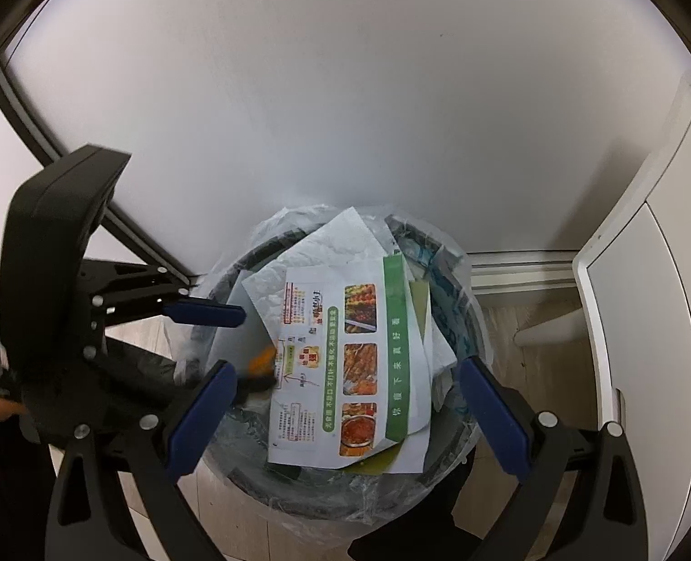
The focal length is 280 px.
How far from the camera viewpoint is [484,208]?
0.269 m

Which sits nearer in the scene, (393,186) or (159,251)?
(393,186)

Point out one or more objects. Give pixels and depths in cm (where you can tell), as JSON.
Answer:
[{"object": "floor", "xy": [521, 322], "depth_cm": 44.8}, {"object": "wall", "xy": [349, 99], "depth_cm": 16.0}, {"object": "bin", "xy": [474, 322], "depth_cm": 18.1}, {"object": "white cabinet", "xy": [644, 281]}, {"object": "printed flyer", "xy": [345, 371]}]

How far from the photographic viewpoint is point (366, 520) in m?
0.144

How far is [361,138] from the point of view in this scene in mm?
190

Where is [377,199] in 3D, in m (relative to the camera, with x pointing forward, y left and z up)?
(0.253, -0.030, 0.075)

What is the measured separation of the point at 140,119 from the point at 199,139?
54mm

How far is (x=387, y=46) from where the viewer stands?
4.89 inches

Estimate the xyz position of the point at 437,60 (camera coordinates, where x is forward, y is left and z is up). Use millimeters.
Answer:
(131, -59, 142)

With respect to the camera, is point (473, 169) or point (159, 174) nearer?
point (159, 174)

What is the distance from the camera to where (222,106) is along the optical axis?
150mm

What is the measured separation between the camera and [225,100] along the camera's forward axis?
0.147 meters

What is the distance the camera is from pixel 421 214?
0.275 metres

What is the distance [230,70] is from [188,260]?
24.1 centimetres

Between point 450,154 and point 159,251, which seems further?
point 159,251

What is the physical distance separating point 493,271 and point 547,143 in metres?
0.247

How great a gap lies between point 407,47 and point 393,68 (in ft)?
0.061

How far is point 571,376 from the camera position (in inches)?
15.38
